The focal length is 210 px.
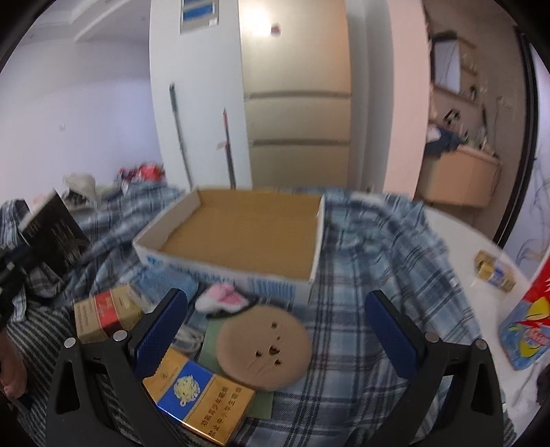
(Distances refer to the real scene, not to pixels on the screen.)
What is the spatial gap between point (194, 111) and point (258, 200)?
4.750ft

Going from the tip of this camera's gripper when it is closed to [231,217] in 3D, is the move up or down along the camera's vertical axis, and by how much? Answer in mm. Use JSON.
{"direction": "up", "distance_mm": 57}

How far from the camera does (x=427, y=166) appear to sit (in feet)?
3.389

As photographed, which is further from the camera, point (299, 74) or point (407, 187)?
point (407, 187)

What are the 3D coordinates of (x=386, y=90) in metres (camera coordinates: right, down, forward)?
(0.639, -0.787, 0.882)

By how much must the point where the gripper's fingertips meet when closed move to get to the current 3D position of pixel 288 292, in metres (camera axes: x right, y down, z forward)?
(0.013, 0.027, 0.077)

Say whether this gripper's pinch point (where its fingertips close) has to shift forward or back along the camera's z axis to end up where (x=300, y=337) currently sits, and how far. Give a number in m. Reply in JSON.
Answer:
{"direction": "forward", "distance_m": 0.035}

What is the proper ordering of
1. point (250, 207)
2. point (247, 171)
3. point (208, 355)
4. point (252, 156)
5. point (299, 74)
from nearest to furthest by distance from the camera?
point (208, 355), point (250, 207), point (299, 74), point (252, 156), point (247, 171)

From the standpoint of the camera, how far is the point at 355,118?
1.301 meters

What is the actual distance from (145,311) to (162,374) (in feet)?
0.261

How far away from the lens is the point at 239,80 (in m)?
1.220

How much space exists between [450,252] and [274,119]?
0.922m

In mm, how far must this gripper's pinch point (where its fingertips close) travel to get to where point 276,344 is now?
66

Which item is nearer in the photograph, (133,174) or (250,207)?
(250,207)

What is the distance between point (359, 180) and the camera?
1.561 meters

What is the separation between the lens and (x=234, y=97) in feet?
4.256

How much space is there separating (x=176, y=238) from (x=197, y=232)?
0.119 ft

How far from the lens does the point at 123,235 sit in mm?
293

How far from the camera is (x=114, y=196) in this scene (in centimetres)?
47.4

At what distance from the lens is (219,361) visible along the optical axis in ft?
0.466

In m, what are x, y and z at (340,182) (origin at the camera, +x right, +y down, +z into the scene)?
(0.349, -0.249, 1.059)

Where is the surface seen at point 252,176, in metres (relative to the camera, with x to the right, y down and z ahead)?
(-0.117, -0.285, 1.110)

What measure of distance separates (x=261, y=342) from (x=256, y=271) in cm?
10.8

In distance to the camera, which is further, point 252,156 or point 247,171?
point 247,171

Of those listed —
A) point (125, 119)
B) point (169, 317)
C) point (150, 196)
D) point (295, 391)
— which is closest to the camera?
point (169, 317)

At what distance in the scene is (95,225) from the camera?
29.5 cm

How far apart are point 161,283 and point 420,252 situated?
0.306 m
